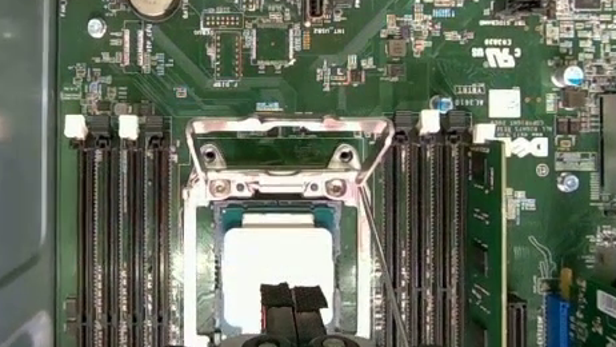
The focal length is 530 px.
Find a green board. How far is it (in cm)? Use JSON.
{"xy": [455, 18], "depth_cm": 21.8}
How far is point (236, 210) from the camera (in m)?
0.210
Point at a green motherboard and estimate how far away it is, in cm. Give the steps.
Location: (459, 62)
Opposite edges: (57, 155), (601, 163)
Span in pixels = sqrt((601 - 57)**2 + (163 - 155)**2) = 544 px
True span ~ 22.4 cm
Distance = focal length * true span / span in pixels = 530 * 22.4 / 544 = 21.8 cm
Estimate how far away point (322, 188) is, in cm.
21.1
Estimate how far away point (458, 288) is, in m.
0.211
